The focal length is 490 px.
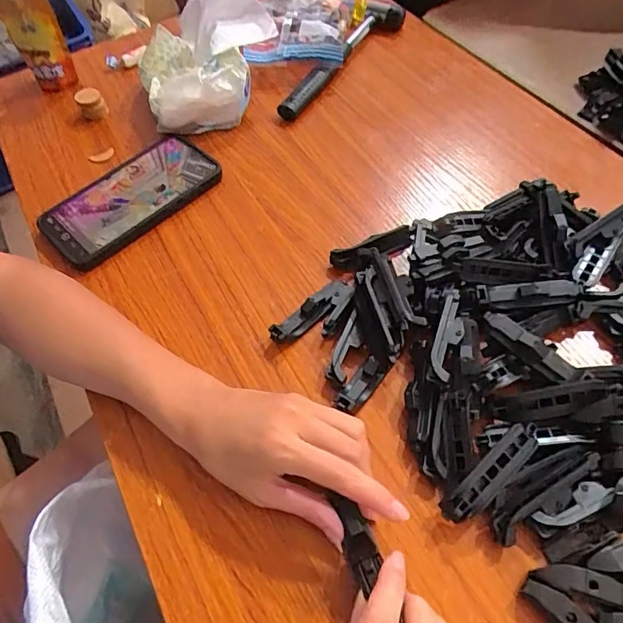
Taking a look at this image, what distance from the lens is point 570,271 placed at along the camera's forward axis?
361 mm

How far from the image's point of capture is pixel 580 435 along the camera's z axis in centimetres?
30.1

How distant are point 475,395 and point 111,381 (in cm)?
24.2

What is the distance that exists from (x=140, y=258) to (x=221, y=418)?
199 mm

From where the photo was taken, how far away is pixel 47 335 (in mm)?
340

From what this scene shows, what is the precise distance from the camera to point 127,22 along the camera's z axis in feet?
5.46

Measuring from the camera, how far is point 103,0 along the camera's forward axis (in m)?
1.55

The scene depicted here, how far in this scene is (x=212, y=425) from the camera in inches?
11.71

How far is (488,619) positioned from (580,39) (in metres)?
0.62

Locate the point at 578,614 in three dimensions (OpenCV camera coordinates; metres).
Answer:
(0.138, 0.157, 0.256)

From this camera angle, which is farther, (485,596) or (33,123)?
(33,123)

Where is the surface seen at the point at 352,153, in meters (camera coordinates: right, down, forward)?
(0.041, -0.159, 0.496)

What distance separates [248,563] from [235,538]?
1.7 centimetres

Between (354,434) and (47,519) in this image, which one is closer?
(354,434)

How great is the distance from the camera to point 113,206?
456 mm

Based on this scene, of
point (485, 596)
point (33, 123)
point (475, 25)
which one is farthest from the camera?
point (475, 25)

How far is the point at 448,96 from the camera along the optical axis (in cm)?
53.7

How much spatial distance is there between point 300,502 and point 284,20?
0.54m

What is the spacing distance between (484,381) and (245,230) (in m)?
0.25

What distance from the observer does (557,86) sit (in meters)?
0.65

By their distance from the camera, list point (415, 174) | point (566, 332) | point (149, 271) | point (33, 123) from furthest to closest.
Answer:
point (33, 123), point (415, 174), point (149, 271), point (566, 332)

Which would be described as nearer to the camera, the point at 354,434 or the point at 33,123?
the point at 354,434

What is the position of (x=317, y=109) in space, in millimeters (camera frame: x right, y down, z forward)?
(7, -219, 536)
